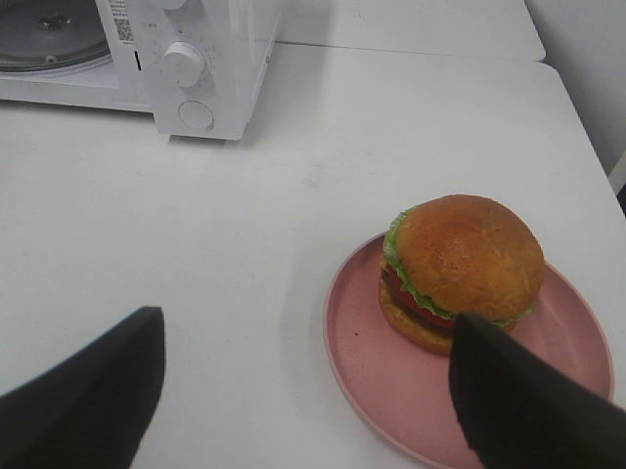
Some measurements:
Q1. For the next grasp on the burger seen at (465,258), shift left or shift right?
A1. right

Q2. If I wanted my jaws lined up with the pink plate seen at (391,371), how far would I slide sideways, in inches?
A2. 2.4 in to the right

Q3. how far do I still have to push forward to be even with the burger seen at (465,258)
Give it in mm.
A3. around 187 mm

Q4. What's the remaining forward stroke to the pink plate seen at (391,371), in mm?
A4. around 195 mm

